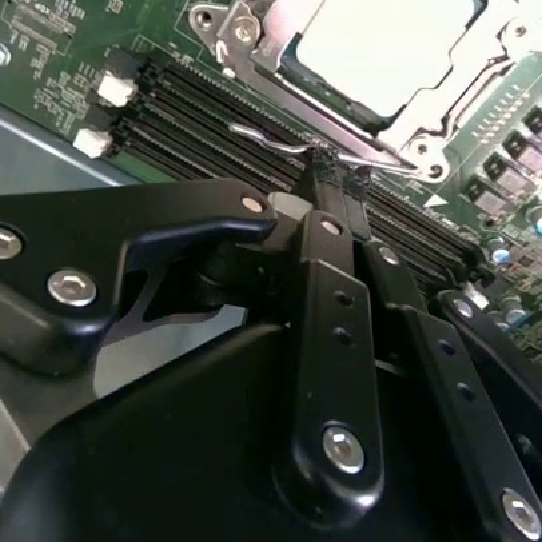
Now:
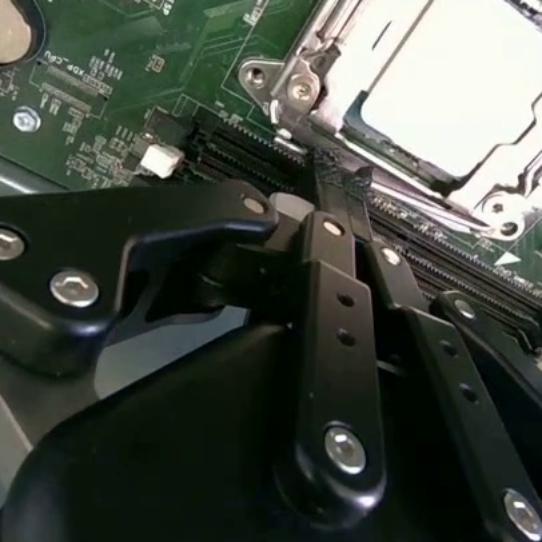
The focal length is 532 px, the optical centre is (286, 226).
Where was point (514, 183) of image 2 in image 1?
[438, 127]
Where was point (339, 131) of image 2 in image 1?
[277, 71]
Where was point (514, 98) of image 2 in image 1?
[431, 44]
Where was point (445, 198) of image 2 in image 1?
[374, 138]
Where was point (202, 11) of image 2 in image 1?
out of view
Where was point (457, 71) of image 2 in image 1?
[380, 18]
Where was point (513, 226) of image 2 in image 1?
[439, 169]
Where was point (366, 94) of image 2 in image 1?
[300, 36]
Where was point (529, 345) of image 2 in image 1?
[454, 281]
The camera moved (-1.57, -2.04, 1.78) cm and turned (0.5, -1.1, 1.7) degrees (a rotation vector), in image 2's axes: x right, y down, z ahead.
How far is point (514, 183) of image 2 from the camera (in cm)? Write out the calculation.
Match in image 1: (438, 127)
Lens distortion: small
Without the rotation = (438, 127) rotated by (-0.5, 1.1, -1.7) degrees = (446, 127)
Disparity in x = 446 - 514 = -68 px
Pixels from centre = 446 - 286 = 160 px
Depth = (focal length × move right - pixels from centre × move ahead) / disparity = (532 × (-1.57) - 160 × 1.78) / (-68) = (-835.24 - 284.8) / (-68) = -1120.04 / (-68) = 16.5 cm
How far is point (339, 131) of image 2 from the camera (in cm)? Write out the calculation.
Match in image 1: (277, 71)
Lens distortion: small
Without the rotation = (277, 71) rotated by (-0.5, 1.1, -1.7) degrees = (283, 76)
Disparity in x = 283 - 339 = -56 px
Pixels from centre = 283 - 286 = -3 px
Depth = (focal length × move right - pixels from centre × move ahead) / disparity = (532 × (-1.57) - (-3) × 1.78) / (-56) = (-835.24 - (-5.34)) / (-56) = -829.9 / (-56) = 14.8 cm
